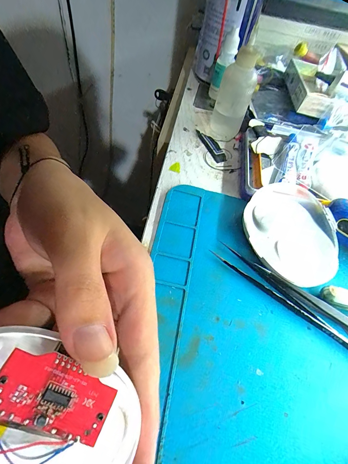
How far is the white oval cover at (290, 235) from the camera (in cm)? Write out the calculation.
Edges: (293, 184), (293, 285)
Real size ≈ 8.4 cm
Size in the image = 285 − 184 = 101 px
Focal length ≈ 260 px
Depth = focal length × real size ÷ size in the image = 260 × 8.4 ÷ 101 = 21.6 cm
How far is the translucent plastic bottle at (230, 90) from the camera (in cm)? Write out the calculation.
Edges: (257, 23), (217, 140)
Real size ≈ 12.9 cm
Size in the image = √((257 − 217)² + (140 − 23)²) = 124 px
Depth = focal length × real size ÷ size in the image = 260 × 12.9 ÷ 124 = 27.0 cm
